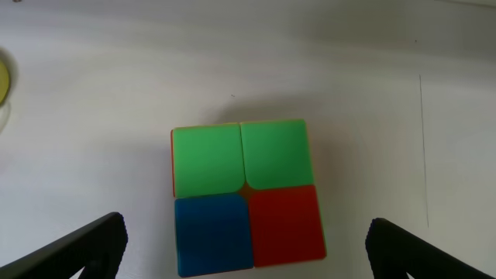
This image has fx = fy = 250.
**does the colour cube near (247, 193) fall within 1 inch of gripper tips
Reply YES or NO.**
YES

